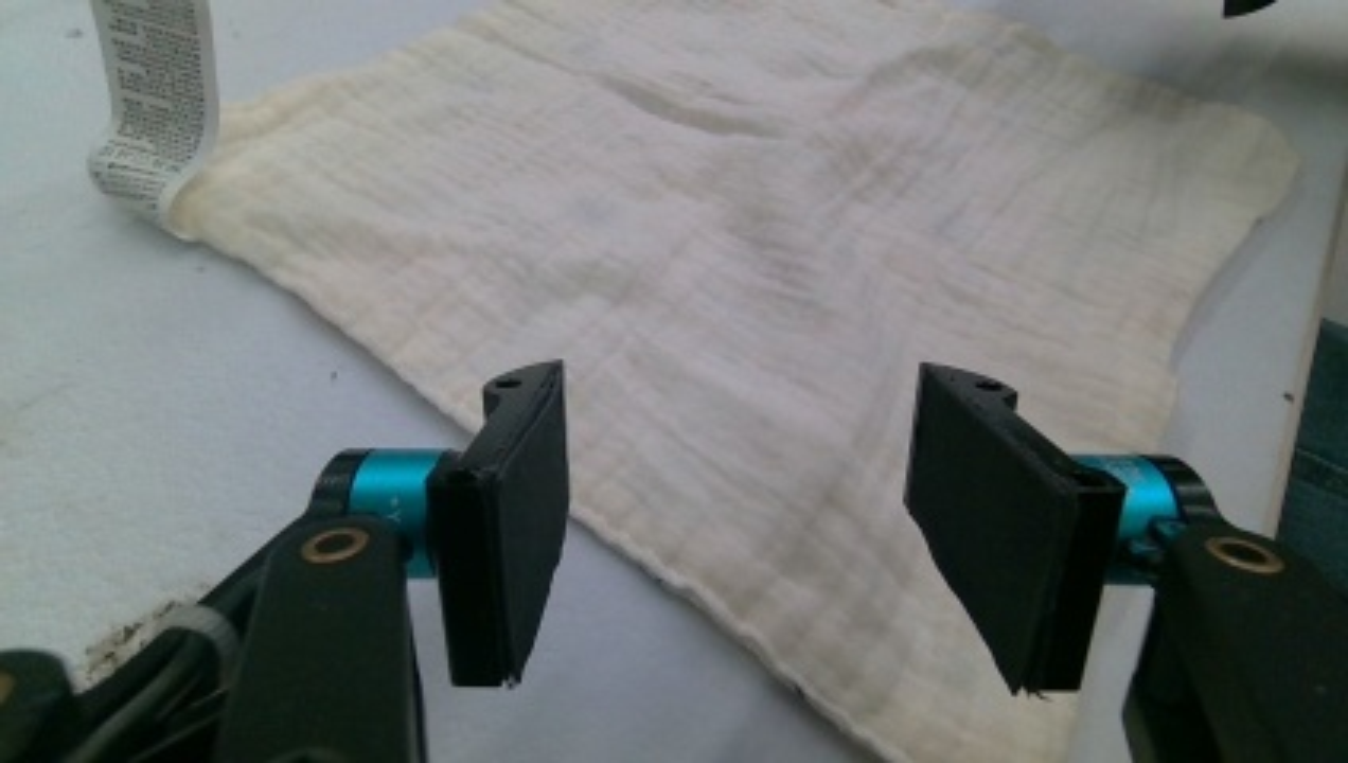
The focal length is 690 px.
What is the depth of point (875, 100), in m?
0.270
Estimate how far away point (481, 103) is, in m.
0.251
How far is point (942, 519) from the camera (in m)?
0.092
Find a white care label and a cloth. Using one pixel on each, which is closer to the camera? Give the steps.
White care label: at (151, 151), depth ≈ 19.7 cm
Cloth: at (751, 201), depth ≈ 22.6 cm
Comparison: 19.7 < 22.6
Closer to the camera: white care label
